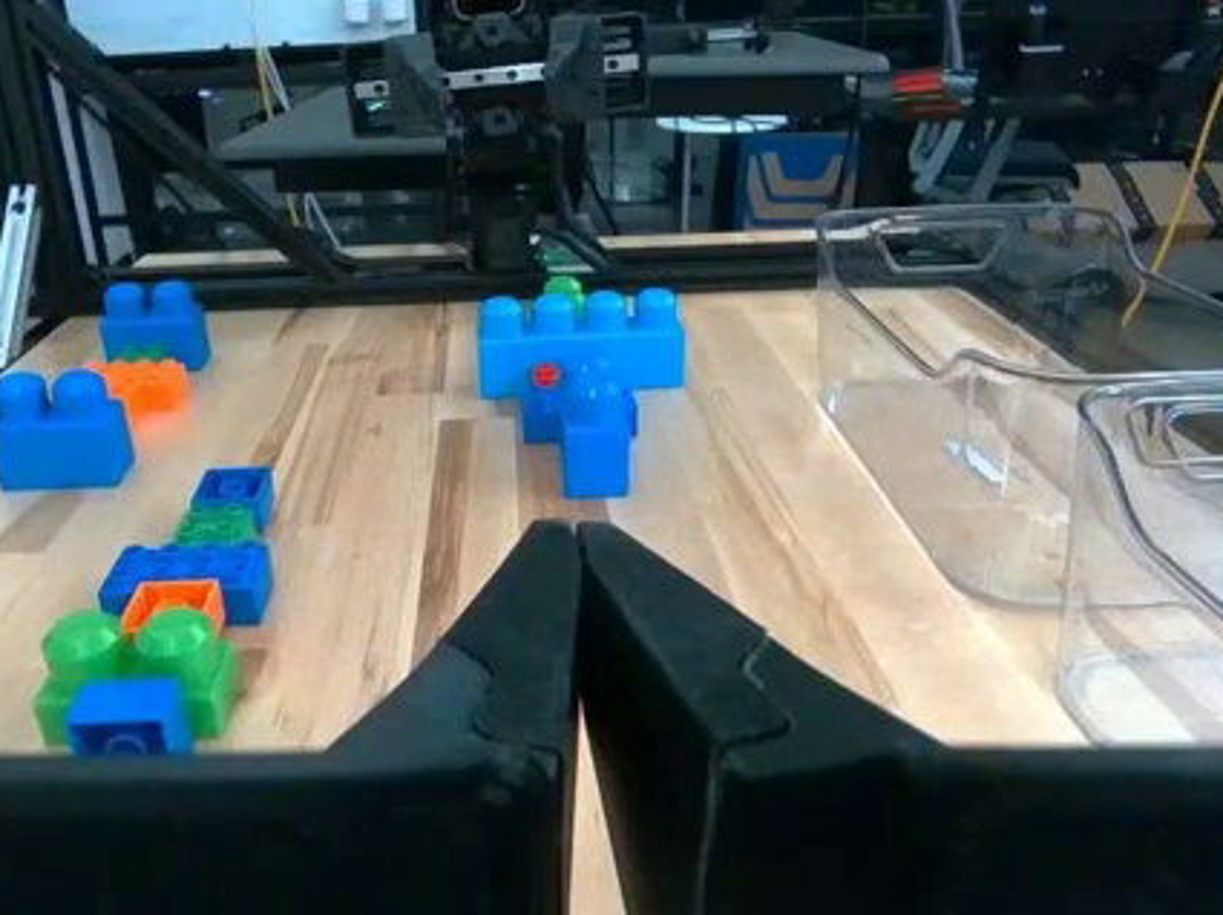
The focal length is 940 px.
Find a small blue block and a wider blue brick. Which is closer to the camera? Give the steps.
Small blue block: pixel (58, 441), depth ≈ 48.2 cm
Wider blue brick: pixel (153, 323), depth ≈ 63.3 cm
Depths: 48.2 < 63.3
Closer: small blue block
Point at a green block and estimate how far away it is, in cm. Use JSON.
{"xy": [220, 525], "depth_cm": 41.9}
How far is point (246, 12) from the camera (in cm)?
301.9
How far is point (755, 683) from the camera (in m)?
0.067
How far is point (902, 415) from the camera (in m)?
0.541
